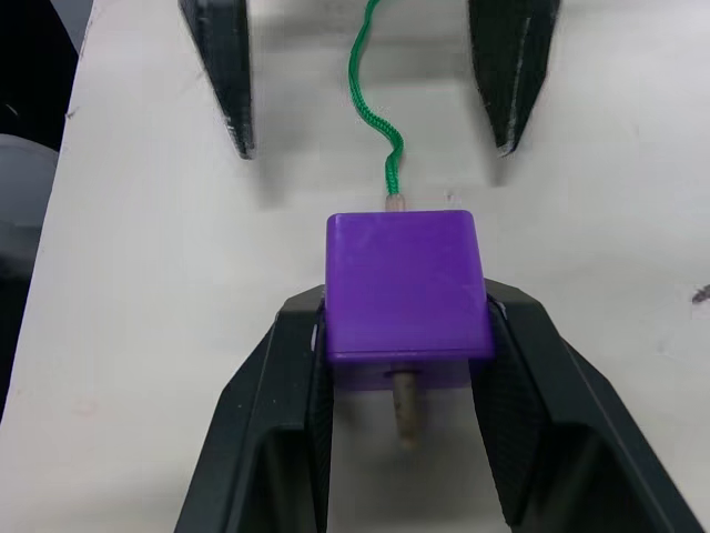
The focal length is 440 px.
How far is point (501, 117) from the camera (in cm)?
10.4
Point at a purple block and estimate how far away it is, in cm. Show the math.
Position in the image: (405, 291)
Edge pixels: (325, 302), (484, 297)
Size in the image = √((484 − 325)² + (302 − 297)²) = 159 px
Actual size ≈ 2.8 cm
Distance from the camera = focal length × actual size ÷ size in the image = 440 × 2.8 ÷ 159 = 7.7 cm
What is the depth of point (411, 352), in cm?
7.1
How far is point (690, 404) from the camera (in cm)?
9.3
